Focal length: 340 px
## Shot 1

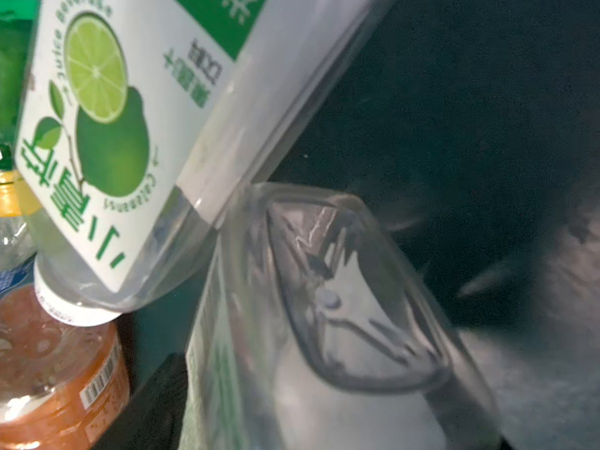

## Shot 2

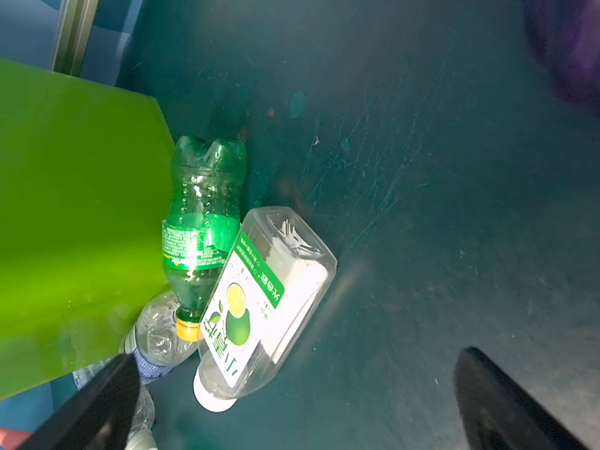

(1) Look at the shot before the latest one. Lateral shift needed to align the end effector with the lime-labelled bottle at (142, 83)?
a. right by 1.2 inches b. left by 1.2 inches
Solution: b
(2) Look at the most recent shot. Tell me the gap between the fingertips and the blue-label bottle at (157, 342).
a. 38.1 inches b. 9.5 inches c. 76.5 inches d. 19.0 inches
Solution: b
